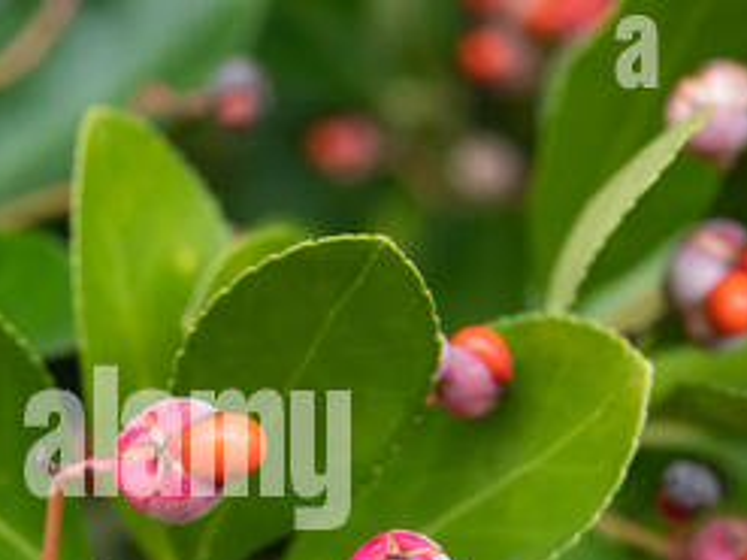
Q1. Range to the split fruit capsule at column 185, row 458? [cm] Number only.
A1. 17.8

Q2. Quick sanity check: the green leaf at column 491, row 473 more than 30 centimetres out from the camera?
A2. No

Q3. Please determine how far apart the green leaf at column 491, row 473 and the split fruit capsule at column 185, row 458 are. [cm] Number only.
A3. 3.4

